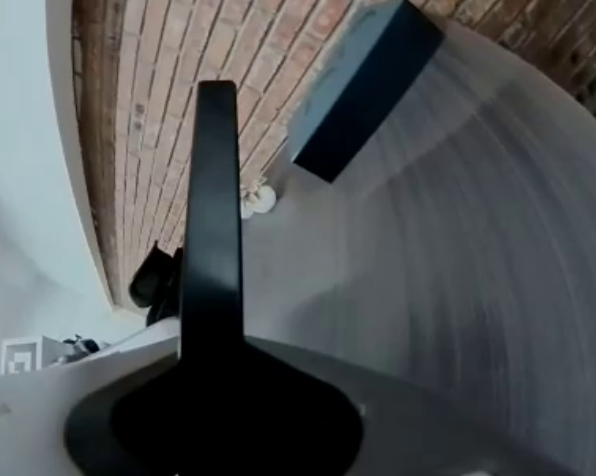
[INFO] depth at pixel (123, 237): 1215 mm.
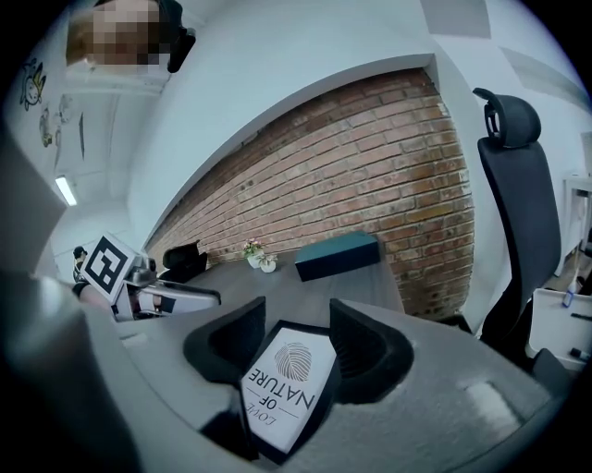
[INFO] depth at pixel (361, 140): 494 mm.
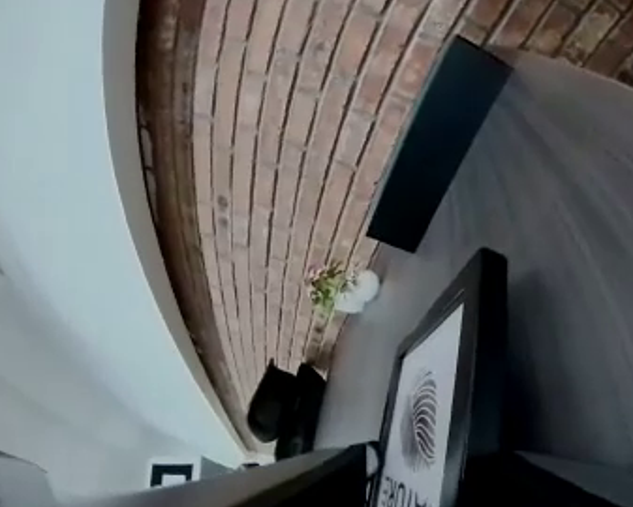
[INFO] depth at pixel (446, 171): 289 mm.
